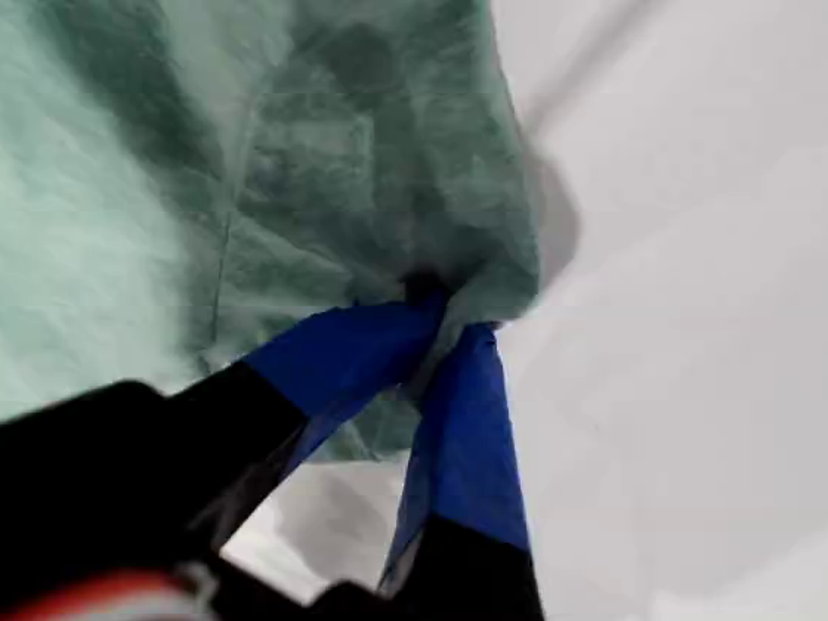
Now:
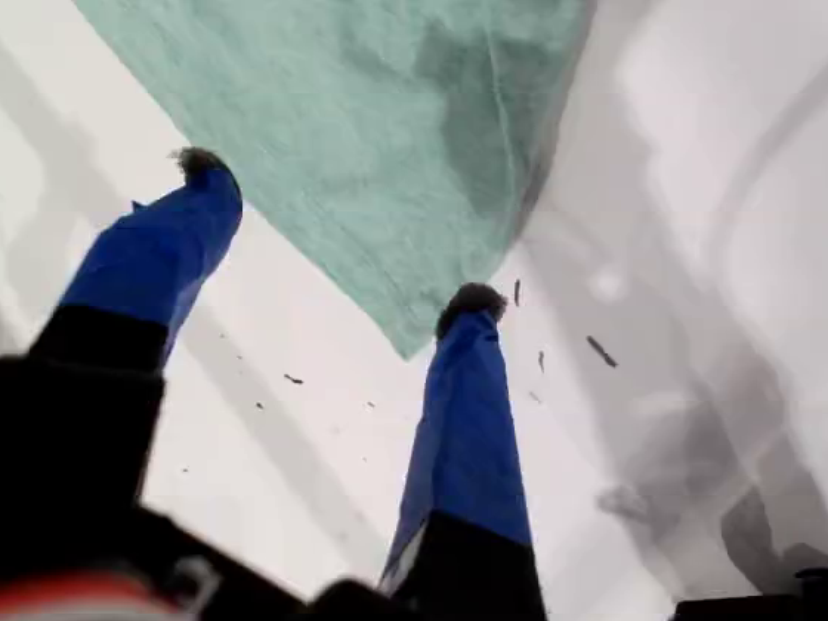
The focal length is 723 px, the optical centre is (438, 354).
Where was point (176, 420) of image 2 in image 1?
out of view
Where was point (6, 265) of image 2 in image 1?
out of view
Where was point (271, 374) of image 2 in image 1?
out of view
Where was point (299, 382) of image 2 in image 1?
out of view
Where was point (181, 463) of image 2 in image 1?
out of view
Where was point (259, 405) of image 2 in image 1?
out of view
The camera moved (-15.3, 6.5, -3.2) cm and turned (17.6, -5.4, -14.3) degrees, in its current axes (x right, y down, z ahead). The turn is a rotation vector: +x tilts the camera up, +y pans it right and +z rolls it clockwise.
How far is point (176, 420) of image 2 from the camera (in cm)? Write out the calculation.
In image 1: out of view, so can't triangulate
Depth ≈ 39.5 cm
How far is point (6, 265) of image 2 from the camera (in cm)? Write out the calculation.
In image 1: out of view, so can't triangulate
Depth ≈ 40.9 cm
